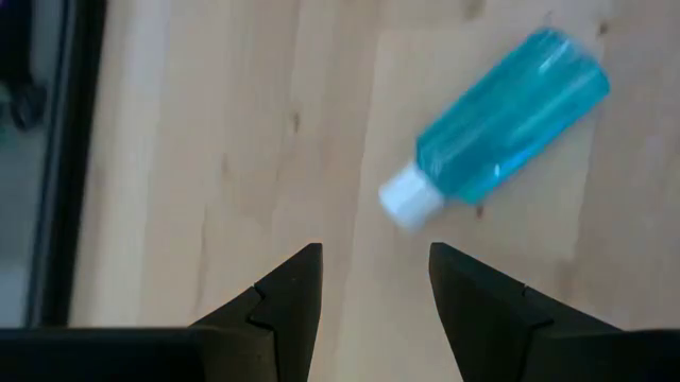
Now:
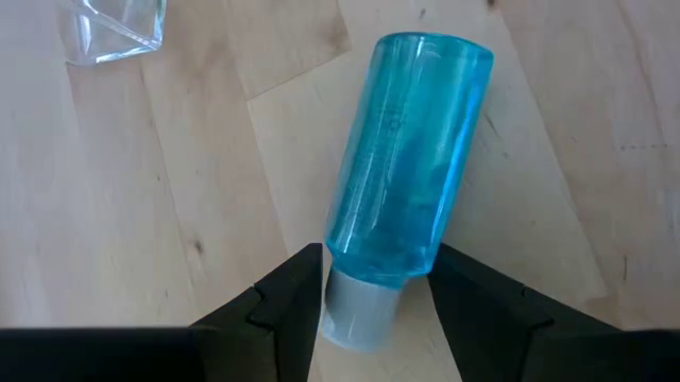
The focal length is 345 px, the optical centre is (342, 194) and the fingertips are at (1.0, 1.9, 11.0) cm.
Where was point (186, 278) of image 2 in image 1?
[278, 140]
